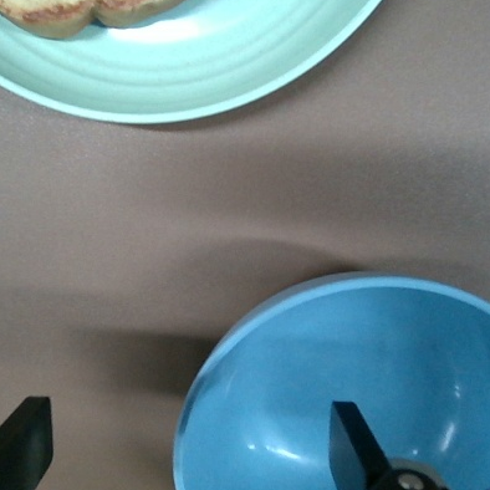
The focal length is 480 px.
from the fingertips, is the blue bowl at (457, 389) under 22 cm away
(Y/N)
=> Y
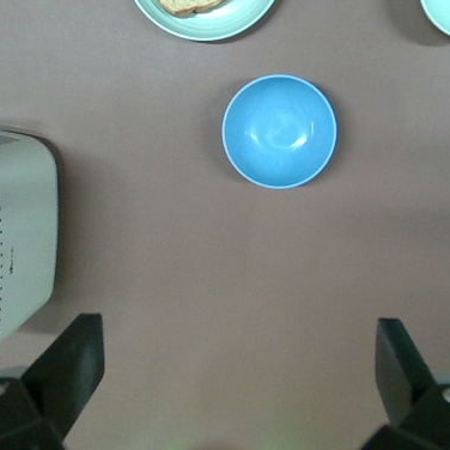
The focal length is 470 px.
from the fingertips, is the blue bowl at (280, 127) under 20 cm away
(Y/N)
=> N
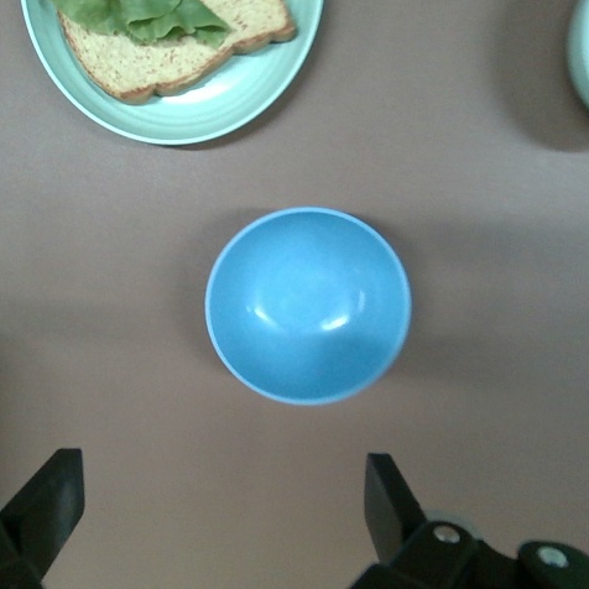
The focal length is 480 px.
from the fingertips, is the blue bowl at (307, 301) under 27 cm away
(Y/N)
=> Y
